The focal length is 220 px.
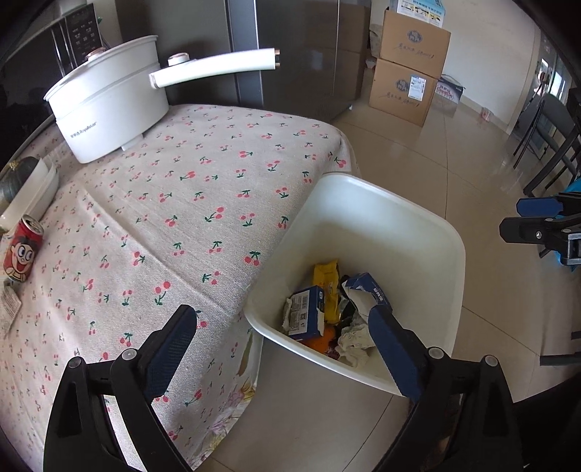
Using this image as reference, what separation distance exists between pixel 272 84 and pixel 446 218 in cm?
64.6

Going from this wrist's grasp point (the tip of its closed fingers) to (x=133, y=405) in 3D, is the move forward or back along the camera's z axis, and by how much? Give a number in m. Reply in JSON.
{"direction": "back", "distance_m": 0.091}

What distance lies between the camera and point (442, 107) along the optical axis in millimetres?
1269

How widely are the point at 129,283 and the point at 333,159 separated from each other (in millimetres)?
266

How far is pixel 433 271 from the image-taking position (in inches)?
10.96

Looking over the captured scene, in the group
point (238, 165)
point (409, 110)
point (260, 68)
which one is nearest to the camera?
point (238, 165)

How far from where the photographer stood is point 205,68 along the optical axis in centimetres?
24.3

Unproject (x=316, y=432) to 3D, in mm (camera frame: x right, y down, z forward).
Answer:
(61, 358, 310)

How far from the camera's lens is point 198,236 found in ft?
0.552

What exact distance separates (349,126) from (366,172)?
335 mm

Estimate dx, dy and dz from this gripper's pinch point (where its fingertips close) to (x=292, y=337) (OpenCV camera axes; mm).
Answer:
(14, 119, 219)

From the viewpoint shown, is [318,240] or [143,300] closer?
[143,300]

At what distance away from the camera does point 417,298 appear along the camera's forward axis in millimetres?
317

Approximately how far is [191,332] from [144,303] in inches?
2.59

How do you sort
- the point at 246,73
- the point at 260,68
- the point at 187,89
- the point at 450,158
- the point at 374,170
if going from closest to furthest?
1. the point at 260,68
2. the point at 246,73
3. the point at 187,89
4. the point at 374,170
5. the point at 450,158

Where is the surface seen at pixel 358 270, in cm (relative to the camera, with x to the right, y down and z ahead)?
(14.6, 5.0, 41.5)

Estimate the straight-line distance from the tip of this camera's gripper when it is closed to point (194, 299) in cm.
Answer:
6.0

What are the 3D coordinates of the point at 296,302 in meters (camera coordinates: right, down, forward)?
(0.021, 0.101, 0.383)

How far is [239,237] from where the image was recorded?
6.50 inches

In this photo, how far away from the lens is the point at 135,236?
0.170m

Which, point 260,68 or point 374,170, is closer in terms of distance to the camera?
point 260,68

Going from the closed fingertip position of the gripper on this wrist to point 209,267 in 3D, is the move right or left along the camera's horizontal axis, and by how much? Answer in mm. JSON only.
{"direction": "left", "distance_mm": 53}

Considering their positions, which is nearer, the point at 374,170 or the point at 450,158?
the point at 374,170

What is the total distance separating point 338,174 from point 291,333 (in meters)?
0.262

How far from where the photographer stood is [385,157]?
0.748m

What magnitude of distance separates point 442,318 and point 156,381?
0.887 feet

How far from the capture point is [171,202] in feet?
0.634
